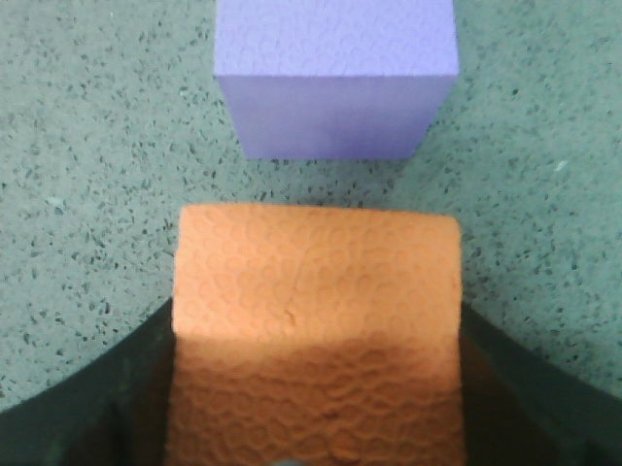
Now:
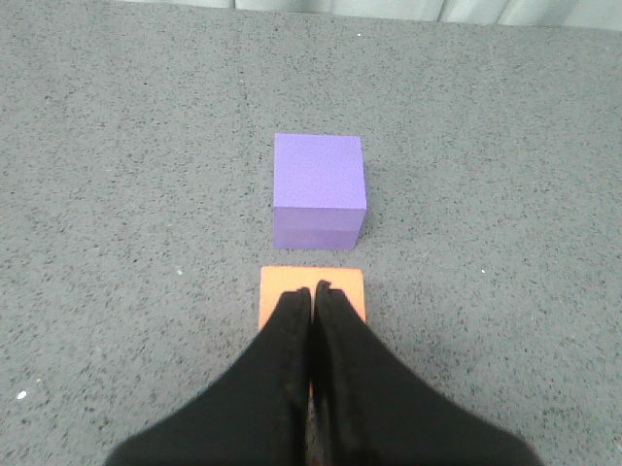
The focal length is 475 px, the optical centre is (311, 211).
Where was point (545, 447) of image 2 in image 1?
out of view
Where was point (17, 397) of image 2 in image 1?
out of view
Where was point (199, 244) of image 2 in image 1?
[99, 151]
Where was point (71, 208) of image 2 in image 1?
out of view
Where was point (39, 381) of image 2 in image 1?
out of view
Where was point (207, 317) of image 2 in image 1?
[113, 306]
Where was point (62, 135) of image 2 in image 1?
out of view
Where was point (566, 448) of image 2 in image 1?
out of view
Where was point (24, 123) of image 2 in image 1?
out of view
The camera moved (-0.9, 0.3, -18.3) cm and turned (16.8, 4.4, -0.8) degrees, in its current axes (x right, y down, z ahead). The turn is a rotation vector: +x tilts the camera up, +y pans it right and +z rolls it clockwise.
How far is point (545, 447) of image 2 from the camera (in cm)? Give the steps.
Match in image 1: out of view, so can't triangulate
Estimated depth ≈ 29.5 cm
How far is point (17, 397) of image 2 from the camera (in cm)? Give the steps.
Match in image 1: out of view, so can't triangulate
Estimated depth ≈ 28.8 cm
